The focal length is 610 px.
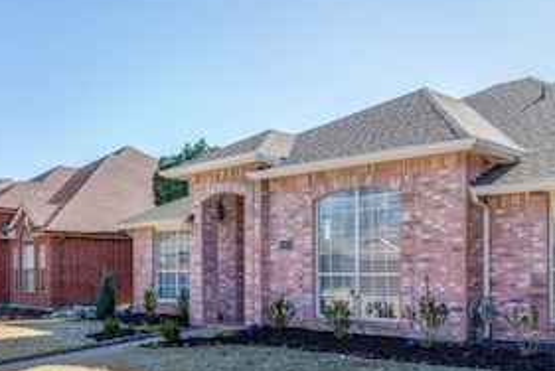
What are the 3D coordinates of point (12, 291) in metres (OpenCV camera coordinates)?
(-11.14, 4.48, 24.87)

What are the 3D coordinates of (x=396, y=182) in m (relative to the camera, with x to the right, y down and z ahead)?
(2.42, 0.00, 12.74)

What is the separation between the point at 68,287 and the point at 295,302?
12.0 m

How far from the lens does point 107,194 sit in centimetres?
2543

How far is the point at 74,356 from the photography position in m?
11.8

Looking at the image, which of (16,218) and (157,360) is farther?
(16,218)

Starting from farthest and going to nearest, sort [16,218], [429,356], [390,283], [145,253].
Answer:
[16,218] → [145,253] → [390,283] → [429,356]

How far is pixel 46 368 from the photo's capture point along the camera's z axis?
33.9 feet

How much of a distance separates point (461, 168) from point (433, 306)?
269cm

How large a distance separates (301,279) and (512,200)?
491 cm

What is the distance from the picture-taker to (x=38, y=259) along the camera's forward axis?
23520 mm

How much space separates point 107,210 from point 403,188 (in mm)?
15349

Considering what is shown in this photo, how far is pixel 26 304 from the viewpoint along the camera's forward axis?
940 inches

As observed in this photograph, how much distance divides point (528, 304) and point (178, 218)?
10.4m

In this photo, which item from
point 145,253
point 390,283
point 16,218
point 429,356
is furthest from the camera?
point 16,218

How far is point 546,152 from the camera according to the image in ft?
40.8

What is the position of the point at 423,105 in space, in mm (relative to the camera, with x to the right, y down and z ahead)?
(3248, -1710, 14139)

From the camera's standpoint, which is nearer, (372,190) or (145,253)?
(372,190)

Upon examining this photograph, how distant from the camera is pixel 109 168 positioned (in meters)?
26.8

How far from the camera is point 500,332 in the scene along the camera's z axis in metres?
11.7

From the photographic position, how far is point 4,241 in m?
25.4

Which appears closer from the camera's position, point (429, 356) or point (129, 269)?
point (429, 356)

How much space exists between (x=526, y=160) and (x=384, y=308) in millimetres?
4070
